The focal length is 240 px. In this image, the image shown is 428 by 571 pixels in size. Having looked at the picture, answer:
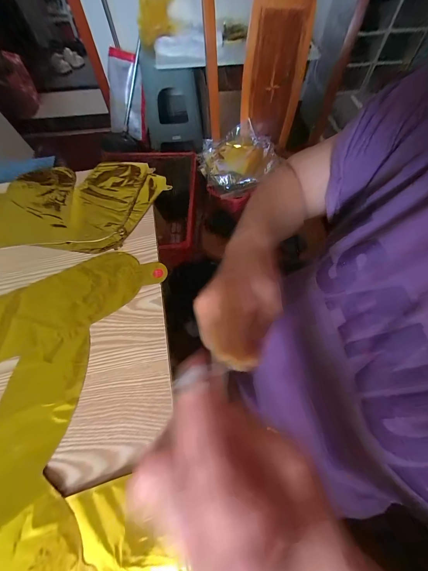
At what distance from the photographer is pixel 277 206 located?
1.019ft

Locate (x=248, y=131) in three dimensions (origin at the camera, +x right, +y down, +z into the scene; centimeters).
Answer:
(12.7, -57.1, 87.3)

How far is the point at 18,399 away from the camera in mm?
287

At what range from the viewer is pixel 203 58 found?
1.42 meters

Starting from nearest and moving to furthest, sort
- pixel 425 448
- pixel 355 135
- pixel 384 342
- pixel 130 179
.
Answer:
pixel 425 448 → pixel 384 342 → pixel 355 135 → pixel 130 179

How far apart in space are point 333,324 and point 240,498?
0.570 feet

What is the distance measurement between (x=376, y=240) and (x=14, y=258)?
0.50 metres

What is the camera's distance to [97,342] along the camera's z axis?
0.32 meters

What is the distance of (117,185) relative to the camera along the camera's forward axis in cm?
44.6

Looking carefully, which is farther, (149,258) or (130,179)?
(130,179)

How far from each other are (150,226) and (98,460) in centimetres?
32.5

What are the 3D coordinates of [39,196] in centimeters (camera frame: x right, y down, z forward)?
(-33.1, -16.9, 44.6)

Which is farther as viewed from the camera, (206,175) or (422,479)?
(206,175)

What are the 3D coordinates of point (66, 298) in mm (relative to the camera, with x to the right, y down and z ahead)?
(-216, 19, 345)

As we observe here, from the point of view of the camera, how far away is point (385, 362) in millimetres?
184

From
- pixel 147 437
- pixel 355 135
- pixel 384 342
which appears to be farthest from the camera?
pixel 147 437

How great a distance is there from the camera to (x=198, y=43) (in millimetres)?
1398

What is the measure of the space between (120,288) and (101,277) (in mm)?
39

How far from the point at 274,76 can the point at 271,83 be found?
2.0 cm

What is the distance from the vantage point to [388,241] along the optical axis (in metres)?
0.19

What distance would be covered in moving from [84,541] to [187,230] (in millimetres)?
791

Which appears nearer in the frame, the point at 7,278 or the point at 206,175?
the point at 7,278

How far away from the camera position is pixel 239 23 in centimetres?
151.3
